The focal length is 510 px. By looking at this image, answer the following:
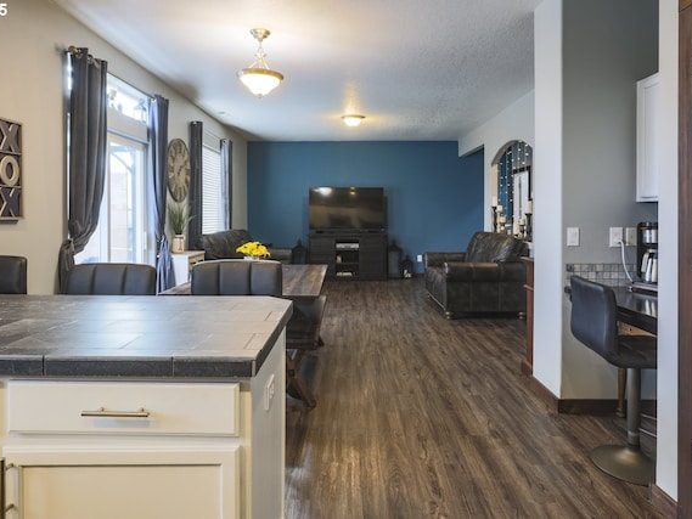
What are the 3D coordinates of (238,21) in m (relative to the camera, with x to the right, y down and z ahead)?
(-0.83, -1.85, 3.98)

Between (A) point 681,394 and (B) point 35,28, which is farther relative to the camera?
(B) point 35,28

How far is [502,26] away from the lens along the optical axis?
13.7 feet

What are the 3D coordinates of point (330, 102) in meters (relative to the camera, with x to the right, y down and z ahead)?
(-0.21, -2.11, 6.94)

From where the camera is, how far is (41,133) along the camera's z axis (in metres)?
3.60

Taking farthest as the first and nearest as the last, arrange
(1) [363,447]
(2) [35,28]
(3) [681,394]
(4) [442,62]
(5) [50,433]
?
(4) [442,62] > (2) [35,28] > (1) [363,447] > (3) [681,394] > (5) [50,433]

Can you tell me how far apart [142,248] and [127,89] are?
166 cm

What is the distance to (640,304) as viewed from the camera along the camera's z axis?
2.50m

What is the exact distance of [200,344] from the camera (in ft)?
4.07

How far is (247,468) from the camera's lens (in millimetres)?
1185

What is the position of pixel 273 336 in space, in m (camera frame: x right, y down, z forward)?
(-0.20, 0.21, 1.40)

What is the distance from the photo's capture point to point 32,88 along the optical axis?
3.49 metres

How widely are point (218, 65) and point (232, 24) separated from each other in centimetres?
122

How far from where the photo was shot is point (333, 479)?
7.89 ft

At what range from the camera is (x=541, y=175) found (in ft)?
11.6

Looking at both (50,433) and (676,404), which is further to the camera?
(676,404)

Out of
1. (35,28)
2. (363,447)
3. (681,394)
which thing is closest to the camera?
(681,394)

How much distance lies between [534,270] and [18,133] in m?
3.63

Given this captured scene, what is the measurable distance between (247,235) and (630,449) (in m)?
7.52

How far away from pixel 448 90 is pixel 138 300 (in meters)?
5.30

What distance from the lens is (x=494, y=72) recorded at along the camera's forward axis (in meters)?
5.56

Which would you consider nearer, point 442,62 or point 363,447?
point 363,447

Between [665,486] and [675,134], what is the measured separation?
142 cm
